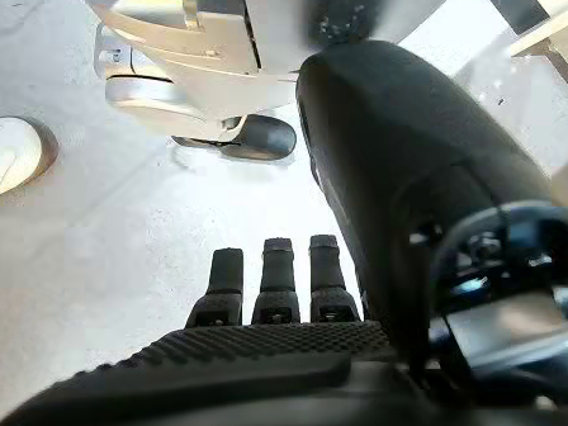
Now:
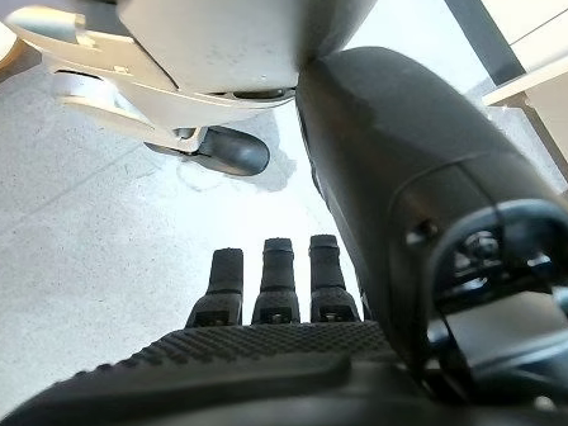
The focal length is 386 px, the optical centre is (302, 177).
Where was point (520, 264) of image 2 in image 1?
on the gripper
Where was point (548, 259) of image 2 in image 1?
on the gripper
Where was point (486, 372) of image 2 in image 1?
on the gripper
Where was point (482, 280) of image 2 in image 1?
on the gripper
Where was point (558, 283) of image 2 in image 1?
on the gripper
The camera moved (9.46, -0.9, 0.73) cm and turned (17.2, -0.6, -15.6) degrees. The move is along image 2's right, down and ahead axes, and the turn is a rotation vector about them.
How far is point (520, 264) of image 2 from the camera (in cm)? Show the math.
In image 1: it moves with the camera, so can't triangulate
Estimated depth: about 5.2 cm
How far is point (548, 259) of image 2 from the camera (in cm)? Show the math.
In image 1: it moves with the camera, so can't triangulate
Estimated depth: about 5.2 cm
